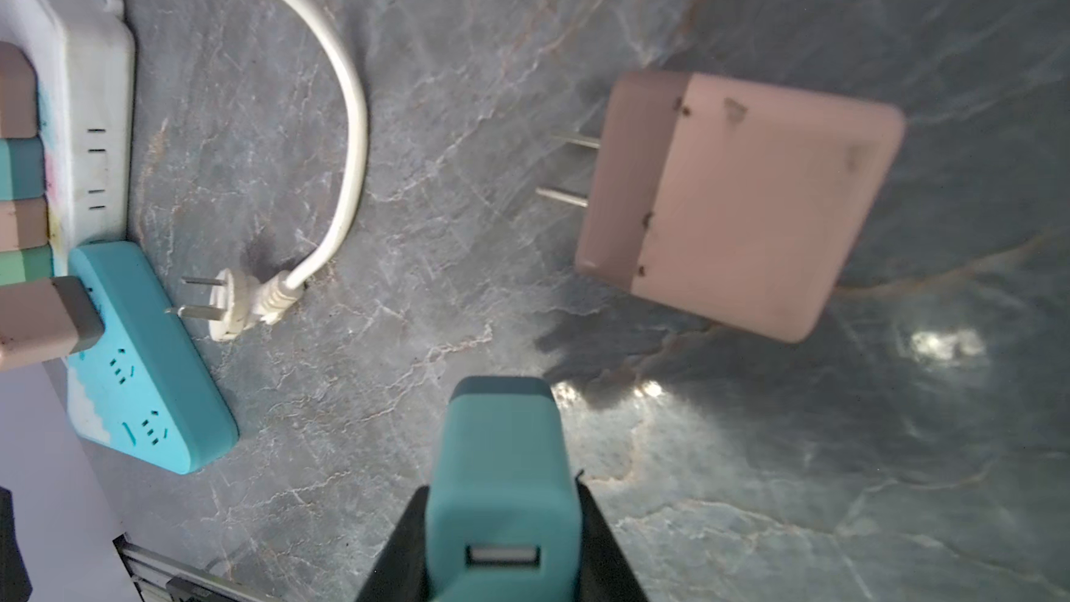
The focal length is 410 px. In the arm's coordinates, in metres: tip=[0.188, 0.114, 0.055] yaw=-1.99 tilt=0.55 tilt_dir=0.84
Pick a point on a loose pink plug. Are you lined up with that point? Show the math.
Loose pink plug: at (736, 202)
Spot straight below the gripper: (569, 408)
Error right in the picture ~ 0.038 m
Error up in the picture ~ 0.068 m
Picture right, in the arm's axes = (cos(yaw), sin(yaw)) = (cos(-1.99), sin(-1.99)) = (-0.407, -0.913)
Picture up, in the arm's axes = (-sin(yaw), cos(yaw)) = (0.913, -0.407)
Move = error right * picture right + error up * picture up = 0.038 * (-0.407, -0.913) + 0.068 * (0.913, -0.407) = (0.047, -0.062) m
Target = tip + move = (0.188, 0.114) + (0.047, -0.062) = (0.235, 0.052) m
Distance to move = sqrt(0.047**2 + (-0.062)**2) = 0.078 m
Lined up (within 0.02 m)? 0.078 >= 0.02, so no
